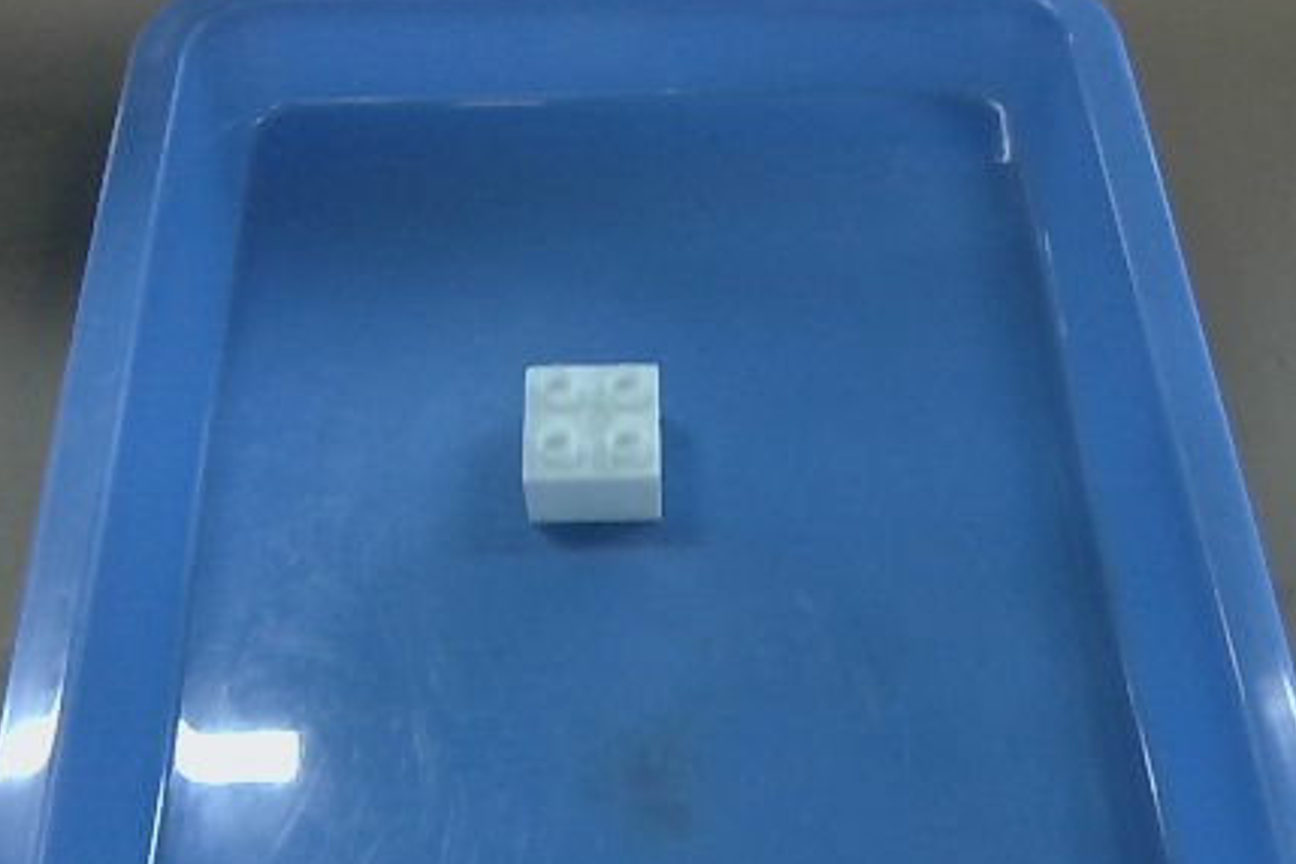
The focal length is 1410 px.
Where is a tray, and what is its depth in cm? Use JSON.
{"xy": [376, 777], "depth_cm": 30.8}
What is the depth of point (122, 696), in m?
0.31
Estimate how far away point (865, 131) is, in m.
0.41
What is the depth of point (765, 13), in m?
0.39
